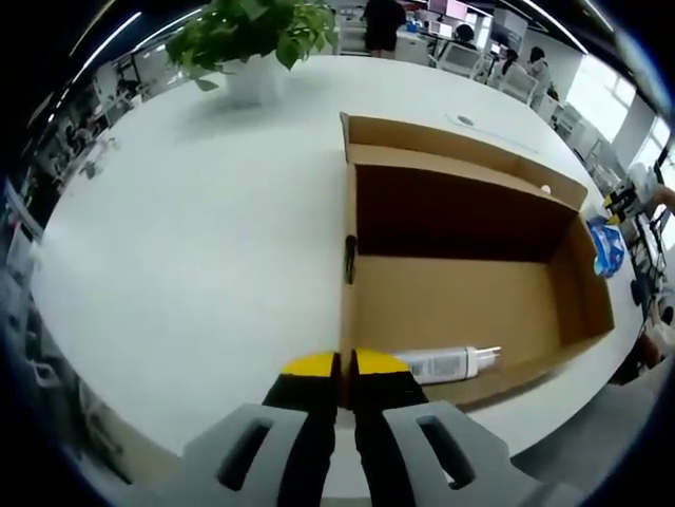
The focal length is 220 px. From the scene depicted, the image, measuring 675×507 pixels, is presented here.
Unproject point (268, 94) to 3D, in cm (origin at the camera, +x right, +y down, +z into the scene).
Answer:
(-17.1, -34.7, 38.2)

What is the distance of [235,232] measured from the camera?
8.91 inches

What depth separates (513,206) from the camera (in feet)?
0.556

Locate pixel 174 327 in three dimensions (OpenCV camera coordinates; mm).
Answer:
(-177, 79, 170)

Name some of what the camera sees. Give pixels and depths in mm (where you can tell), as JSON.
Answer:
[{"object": "shoe box", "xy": [464, 275], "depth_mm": 202}, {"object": "white tube", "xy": [448, 363], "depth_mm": 142}, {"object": "white table", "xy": [189, 265], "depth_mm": 205}, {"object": "potted plant", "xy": [248, 37]}]

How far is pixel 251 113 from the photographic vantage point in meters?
0.371

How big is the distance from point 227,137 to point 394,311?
0.389 m

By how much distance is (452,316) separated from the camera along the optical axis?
18.1 centimetres

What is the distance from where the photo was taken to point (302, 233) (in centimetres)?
22.8

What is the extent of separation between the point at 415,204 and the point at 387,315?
0.097 meters

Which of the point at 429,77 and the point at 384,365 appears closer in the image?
the point at 384,365

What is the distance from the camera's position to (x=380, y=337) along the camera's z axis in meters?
0.173

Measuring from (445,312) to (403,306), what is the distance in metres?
0.041

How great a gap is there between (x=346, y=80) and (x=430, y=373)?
2.125 feet

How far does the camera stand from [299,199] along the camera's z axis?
0.252 metres

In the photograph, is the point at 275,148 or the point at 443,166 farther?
the point at 275,148

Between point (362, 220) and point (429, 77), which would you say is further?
point (429, 77)

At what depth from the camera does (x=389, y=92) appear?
43.9cm
